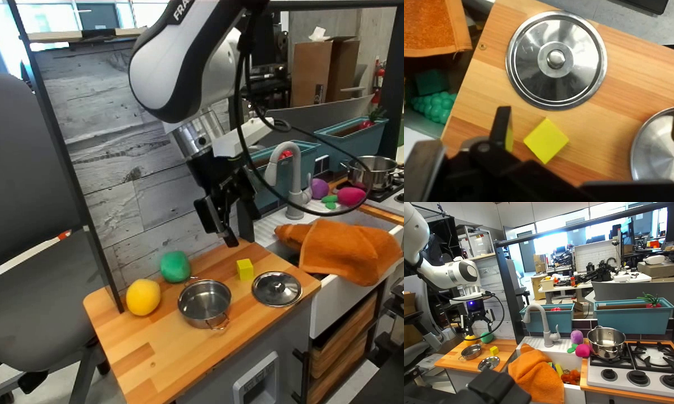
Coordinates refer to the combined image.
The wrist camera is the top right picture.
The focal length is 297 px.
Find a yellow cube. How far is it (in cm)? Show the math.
Location: (546, 141)
Edge pixels: (533, 153), (558, 128)
Span in the image = sqrt((558 - 533)**2 + (153 - 128)**2) = 35 px
Real span ~ 3.4 cm
Distance = focal length * real span / span in the image = 297 * 3.4 / 35 = 28.9 cm
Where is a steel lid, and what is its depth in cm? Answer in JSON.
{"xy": [556, 59], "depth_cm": 31.0}
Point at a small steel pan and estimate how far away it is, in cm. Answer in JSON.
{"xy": [660, 147], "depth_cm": 31.1}
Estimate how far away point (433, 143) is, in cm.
11.3
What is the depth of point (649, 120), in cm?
30.2
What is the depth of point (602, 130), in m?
0.314
